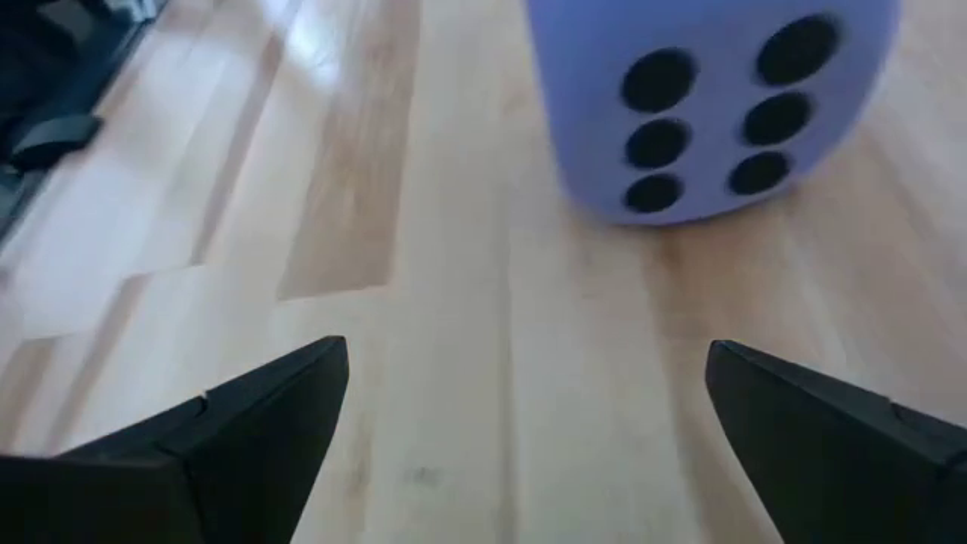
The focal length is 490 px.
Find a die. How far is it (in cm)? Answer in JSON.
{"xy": [706, 91], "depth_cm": 11.1}
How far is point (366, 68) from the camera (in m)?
0.27
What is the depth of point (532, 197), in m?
0.18
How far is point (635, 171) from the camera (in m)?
0.13
